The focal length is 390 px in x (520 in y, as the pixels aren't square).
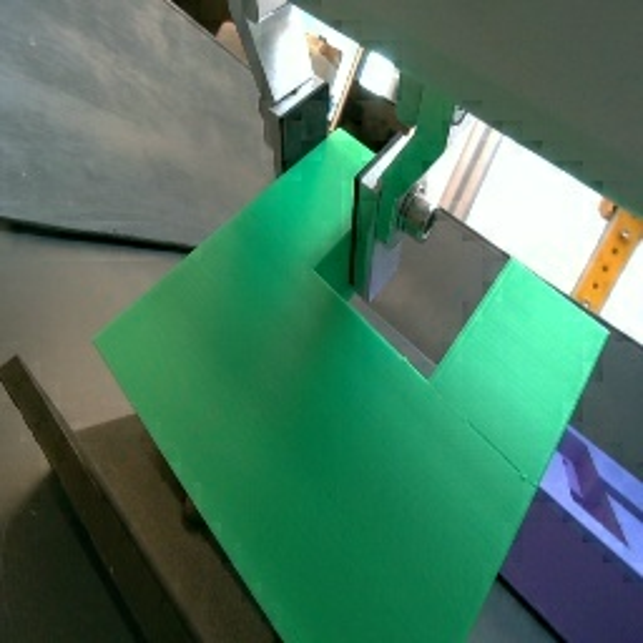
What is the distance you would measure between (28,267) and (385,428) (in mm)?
230

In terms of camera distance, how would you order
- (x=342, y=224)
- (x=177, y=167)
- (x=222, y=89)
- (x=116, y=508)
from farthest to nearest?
(x=222, y=89), (x=177, y=167), (x=342, y=224), (x=116, y=508)

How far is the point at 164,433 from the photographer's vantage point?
0.093 meters

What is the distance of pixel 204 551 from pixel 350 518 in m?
0.084

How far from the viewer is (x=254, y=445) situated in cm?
9.1

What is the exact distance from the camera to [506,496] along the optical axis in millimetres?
86

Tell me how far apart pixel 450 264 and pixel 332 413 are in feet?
1.629

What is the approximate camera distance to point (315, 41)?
2.411 m

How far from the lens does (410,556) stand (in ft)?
0.265

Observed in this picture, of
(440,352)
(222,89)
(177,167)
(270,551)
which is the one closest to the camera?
(270,551)

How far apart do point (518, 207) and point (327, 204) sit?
0.619 meters

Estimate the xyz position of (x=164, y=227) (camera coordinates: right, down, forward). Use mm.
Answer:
(-132, -62, 343)

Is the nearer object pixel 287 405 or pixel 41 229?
pixel 287 405

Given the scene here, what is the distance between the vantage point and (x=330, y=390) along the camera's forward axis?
9.7cm

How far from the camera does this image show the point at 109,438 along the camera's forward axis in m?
0.159

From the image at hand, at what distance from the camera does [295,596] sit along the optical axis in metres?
0.078

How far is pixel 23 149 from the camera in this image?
0.252 meters

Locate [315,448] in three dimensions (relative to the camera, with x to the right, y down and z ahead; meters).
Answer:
(0.000, 0.022, 0.091)

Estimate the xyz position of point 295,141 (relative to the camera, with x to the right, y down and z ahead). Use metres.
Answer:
(-0.007, -0.046, 0.134)

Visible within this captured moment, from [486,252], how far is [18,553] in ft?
1.771

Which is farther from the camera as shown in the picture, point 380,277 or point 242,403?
point 380,277
